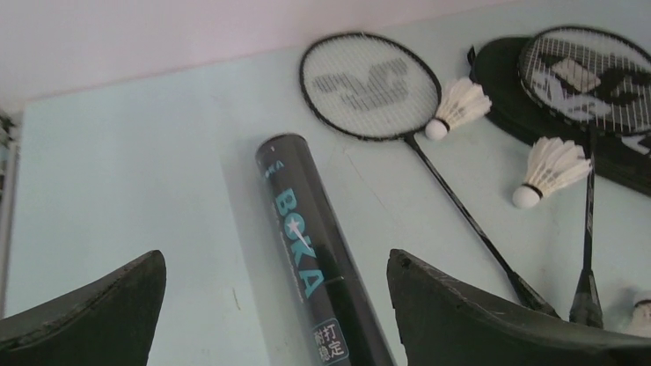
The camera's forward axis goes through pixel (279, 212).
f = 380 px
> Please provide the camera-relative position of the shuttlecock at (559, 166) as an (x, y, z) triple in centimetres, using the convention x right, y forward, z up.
(31.8, 42.6, 5.2)
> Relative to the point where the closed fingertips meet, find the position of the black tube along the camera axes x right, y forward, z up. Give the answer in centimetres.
(6.3, 16.5, -10.2)
